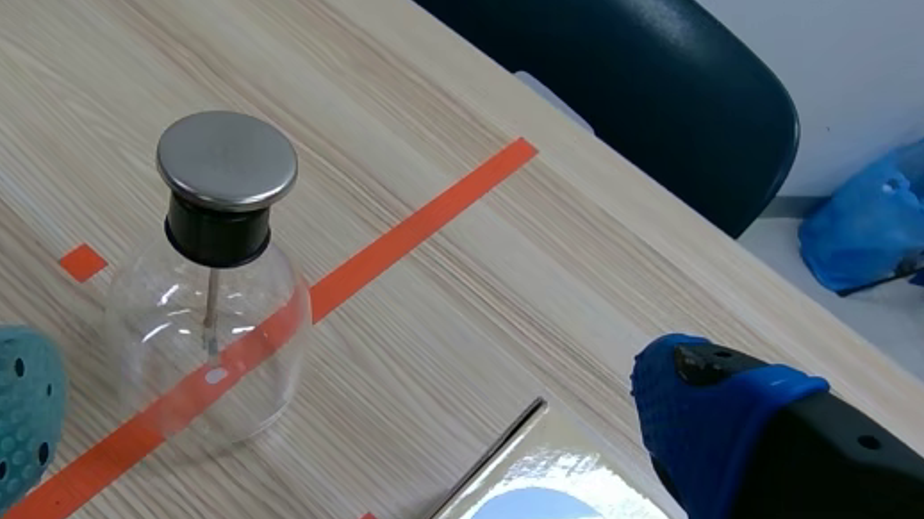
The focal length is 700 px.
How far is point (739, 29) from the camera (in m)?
1.230
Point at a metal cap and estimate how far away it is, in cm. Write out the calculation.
Pixel: (222, 159)
Edges: (157, 161), (297, 161)
Apparent size = 297 - 157 = 140 px
Real size ~ 5.0 cm
Depth = focal length * real size / apparent size = 700 * 5.0 / 140 = 25.0 cm
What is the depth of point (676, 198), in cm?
56.3
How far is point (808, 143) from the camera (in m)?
1.545
